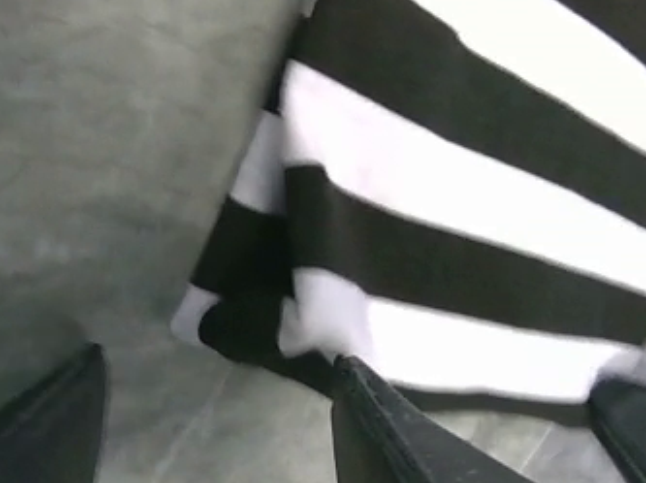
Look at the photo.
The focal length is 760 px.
As for the spot at (111, 241) and the spot at (509, 47), the farther away is the spot at (509, 47).
The spot at (610, 383) appears at a camera distance of 26.0 centimeters.
Between the spot at (68, 334) and the spot at (613, 229), the greater distance from the camera belongs to the spot at (613, 229).
